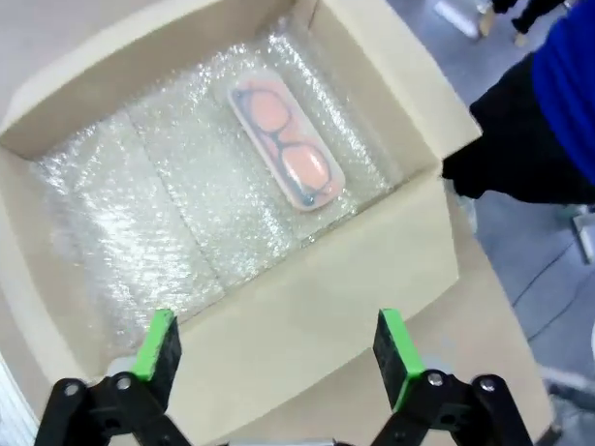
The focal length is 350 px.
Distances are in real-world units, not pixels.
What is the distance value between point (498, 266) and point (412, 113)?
4.117ft

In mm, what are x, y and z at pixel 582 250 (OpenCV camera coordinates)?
(1447, 129, 1362)

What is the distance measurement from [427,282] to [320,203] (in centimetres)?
13.2

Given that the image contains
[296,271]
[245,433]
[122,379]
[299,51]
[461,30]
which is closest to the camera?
[122,379]

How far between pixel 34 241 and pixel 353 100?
0.347 metres

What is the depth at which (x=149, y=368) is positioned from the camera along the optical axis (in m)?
0.101

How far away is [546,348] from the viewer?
49.87 inches

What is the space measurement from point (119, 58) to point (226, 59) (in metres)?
0.130

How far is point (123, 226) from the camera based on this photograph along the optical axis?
13.44 inches

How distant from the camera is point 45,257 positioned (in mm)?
260

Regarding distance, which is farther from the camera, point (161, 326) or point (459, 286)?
point (459, 286)

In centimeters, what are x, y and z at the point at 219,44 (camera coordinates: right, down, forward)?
(-8.6, -19.8, 34.8)

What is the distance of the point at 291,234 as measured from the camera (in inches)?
14.19

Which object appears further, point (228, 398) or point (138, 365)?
point (228, 398)

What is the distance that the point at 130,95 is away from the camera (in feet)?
1.098

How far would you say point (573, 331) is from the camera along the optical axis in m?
1.296

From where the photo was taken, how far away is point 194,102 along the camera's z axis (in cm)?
36.5

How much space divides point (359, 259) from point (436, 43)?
66.03 inches

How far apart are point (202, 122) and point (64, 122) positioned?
0.502 ft

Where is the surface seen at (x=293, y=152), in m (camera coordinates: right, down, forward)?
(-0.004, -0.071, 0.349)

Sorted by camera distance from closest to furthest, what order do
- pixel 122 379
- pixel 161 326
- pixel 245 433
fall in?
pixel 122 379 < pixel 161 326 < pixel 245 433

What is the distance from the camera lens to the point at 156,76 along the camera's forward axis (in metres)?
0.337

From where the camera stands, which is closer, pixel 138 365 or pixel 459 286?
pixel 138 365
